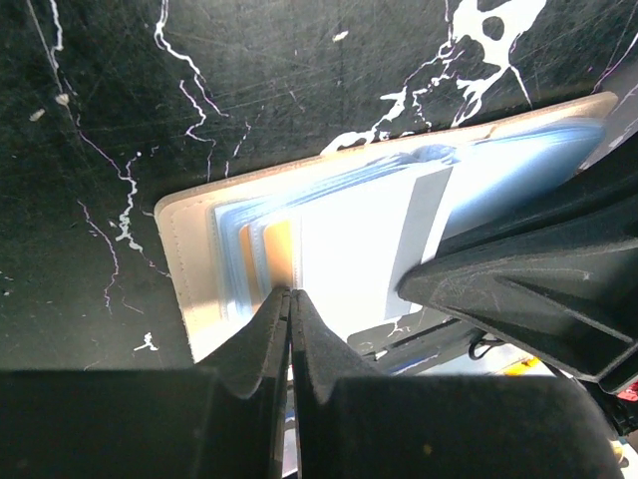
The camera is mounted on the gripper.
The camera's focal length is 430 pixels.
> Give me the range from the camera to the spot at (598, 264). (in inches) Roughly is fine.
6
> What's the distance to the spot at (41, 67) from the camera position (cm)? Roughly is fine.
7
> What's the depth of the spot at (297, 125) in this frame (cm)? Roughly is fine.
10
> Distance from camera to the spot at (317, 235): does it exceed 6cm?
Yes
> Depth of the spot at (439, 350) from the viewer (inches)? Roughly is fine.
16
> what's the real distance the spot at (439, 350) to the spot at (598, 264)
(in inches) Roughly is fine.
11
